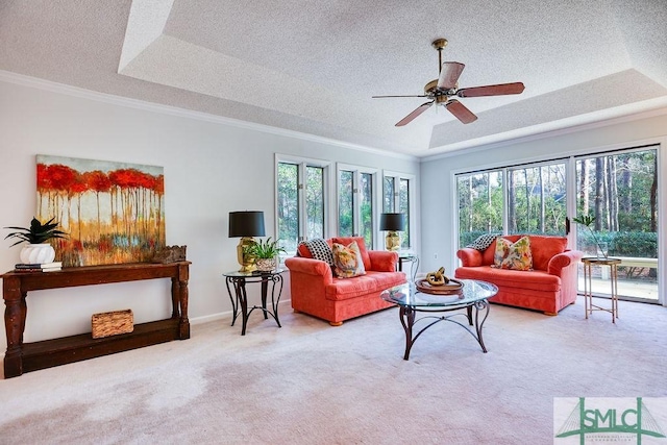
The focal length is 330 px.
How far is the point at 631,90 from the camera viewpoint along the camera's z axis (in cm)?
375

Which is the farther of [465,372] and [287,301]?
[287,301]

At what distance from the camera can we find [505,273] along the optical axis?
4312 millimetres

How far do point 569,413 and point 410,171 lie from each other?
5.29 metres

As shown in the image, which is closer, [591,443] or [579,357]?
[591,443]

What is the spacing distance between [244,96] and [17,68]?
6.22 ft

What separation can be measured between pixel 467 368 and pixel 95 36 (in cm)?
378

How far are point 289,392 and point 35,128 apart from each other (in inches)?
128

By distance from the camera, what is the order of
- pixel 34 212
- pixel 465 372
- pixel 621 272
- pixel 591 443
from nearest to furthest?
pixel 591 443
pixel 465 372
pixel 34 212
pixel 621 272

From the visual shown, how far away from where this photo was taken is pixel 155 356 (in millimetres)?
2953

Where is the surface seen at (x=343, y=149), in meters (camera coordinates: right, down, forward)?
(0.17, -1.23, 5.56)

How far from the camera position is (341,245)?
426cm

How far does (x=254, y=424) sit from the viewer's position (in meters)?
1.94

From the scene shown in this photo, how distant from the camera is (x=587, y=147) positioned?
480 cm

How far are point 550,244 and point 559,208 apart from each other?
92cm

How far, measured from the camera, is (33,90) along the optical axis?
3031mm

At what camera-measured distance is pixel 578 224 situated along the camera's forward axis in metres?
4.93

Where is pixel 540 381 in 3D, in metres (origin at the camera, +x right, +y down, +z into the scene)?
(1.48, 1.14, 2.36)

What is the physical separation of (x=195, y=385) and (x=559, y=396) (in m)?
2.50

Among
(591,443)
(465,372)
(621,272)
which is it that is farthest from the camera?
(621,272)

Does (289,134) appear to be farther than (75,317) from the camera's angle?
Yes

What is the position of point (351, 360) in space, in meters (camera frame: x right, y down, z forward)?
(0.15, 1.17, 2.80)

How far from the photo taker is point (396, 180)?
21.4 feet
